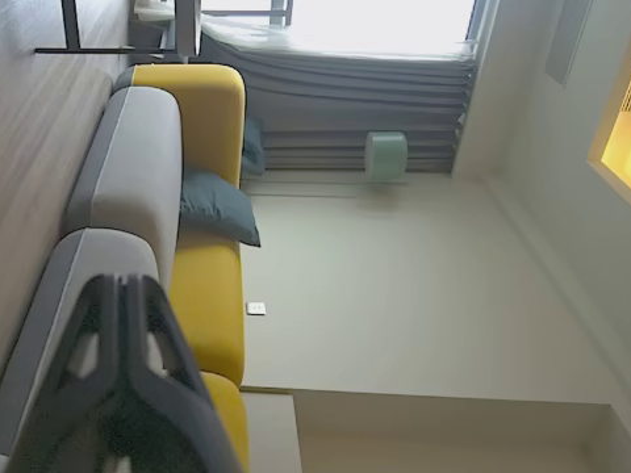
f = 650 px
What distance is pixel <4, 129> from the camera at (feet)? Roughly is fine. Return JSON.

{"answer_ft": 4}

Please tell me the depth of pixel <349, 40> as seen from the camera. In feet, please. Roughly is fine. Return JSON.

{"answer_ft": 12}

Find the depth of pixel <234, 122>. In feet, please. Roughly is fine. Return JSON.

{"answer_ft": 10}

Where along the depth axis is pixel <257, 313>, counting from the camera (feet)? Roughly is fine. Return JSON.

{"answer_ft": 9}

